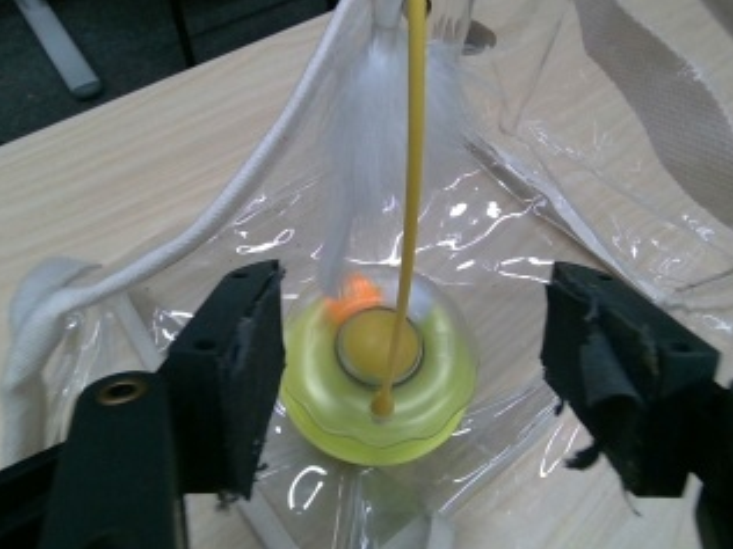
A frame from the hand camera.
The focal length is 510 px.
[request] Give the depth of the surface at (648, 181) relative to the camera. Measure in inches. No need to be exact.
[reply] It's about 13 inches away.
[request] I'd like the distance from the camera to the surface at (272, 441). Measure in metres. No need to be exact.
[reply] 0.24 metres from the camera.
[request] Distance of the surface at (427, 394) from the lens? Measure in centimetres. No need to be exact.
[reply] Roughly 21 centimetres.
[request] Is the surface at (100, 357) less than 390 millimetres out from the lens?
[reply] Yes
